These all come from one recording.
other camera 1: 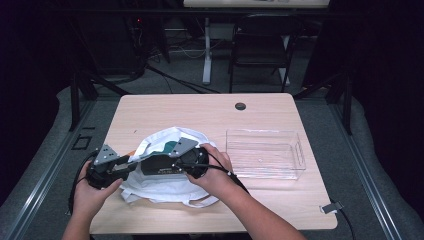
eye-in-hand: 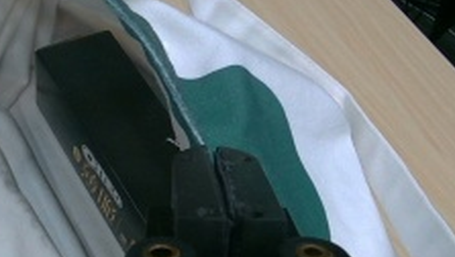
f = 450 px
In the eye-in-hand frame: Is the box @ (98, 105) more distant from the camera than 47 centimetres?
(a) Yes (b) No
(b) No
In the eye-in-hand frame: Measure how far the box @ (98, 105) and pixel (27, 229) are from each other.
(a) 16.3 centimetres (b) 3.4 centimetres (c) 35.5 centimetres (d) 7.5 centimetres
(d) 7.5 centimetres
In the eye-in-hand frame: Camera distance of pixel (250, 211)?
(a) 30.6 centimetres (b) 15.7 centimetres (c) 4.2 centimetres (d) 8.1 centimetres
(d) 8.1 centimetres
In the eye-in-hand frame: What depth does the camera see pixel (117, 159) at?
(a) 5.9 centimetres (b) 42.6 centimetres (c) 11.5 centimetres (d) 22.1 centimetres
(d) 22.1 centimetres
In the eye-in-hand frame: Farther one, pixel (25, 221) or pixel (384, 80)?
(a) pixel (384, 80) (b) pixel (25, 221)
(a) pixel (384, 80)
